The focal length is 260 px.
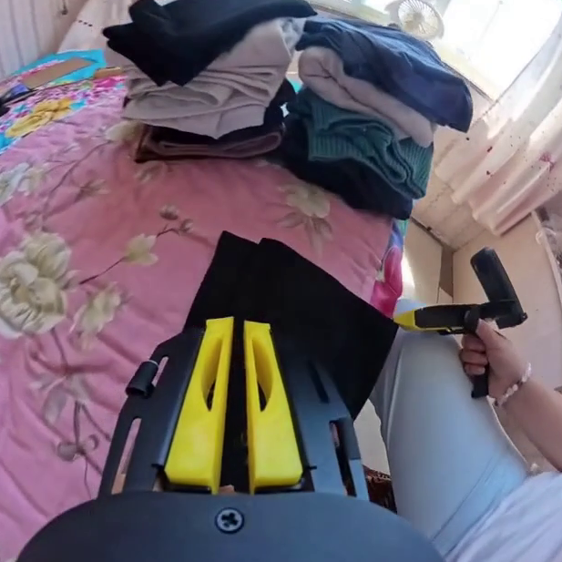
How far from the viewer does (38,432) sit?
182 millimetres

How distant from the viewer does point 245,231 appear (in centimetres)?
41.0

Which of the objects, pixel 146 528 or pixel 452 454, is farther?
pixel 452 454

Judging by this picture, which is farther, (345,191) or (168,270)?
(345,191)

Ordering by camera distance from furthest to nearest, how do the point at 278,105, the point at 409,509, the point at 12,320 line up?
1. the point at 278,105
2. the point at 409,509
3. the point at 12,320

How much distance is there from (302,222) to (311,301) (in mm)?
165

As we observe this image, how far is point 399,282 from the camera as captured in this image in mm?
485

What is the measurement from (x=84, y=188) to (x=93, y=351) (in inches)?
13.20

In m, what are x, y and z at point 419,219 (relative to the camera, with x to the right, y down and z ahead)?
(0.991, -0.459, 1.711)

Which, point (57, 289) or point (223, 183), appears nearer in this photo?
point (57, 289)

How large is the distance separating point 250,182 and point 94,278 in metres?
0.33

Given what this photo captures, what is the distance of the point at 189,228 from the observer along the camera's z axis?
384 mm

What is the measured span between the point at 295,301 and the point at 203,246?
158 mm

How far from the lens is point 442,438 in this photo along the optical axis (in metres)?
0.30

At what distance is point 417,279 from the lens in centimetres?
151.6

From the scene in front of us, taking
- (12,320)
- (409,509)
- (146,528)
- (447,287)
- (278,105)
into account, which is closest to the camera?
(146,528)

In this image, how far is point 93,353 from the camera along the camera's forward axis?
25.3 cm

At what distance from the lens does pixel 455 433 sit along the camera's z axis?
293mm

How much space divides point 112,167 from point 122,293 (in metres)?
0.31

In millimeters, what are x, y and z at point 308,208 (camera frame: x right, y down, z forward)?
(53, -137, 483)

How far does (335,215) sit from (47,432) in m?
0.58

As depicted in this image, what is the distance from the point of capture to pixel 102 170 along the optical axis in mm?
420

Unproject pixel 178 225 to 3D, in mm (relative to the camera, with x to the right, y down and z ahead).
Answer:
(-159, -91, 382)
